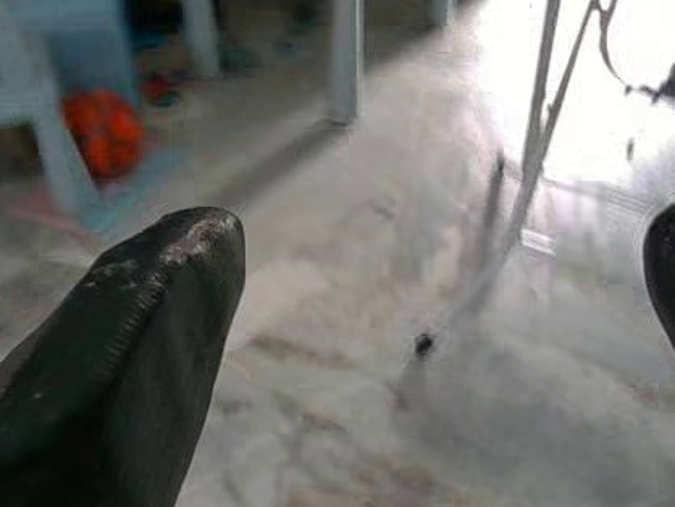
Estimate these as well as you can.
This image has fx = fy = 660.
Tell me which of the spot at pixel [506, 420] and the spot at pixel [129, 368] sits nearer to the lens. the spot at pixel [129, 368]
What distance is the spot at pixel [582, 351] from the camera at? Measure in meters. 1.091 m
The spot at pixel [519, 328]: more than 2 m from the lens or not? no
